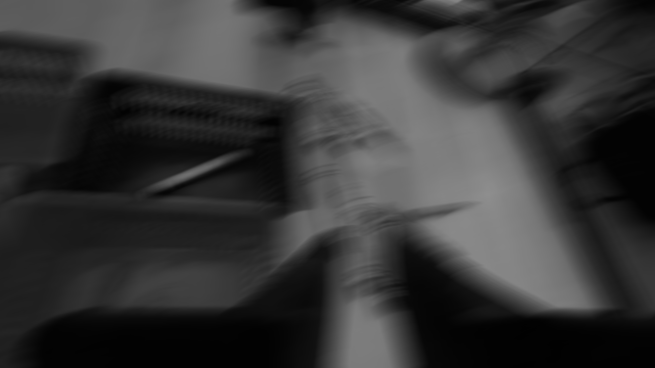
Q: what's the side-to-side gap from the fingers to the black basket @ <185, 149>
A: Left 141mm
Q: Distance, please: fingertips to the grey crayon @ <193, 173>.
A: 213mm
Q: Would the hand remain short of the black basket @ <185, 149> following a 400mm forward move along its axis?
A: No
